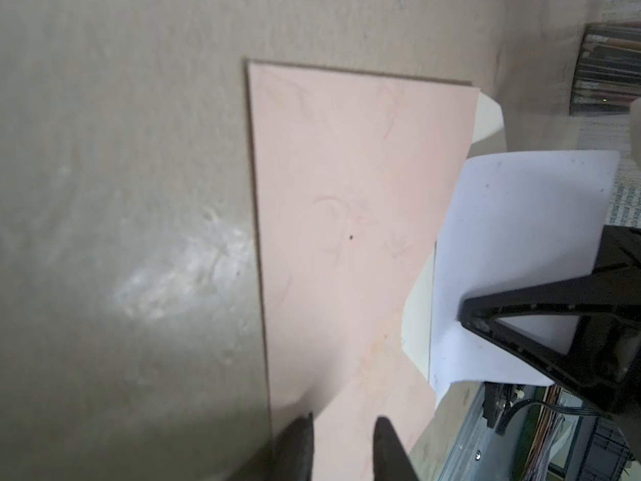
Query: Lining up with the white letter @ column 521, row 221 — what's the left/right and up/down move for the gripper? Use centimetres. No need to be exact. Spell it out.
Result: Eight centimetres right; three centimetres up
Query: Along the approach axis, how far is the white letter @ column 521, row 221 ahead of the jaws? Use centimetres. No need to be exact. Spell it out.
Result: Eight centimetres
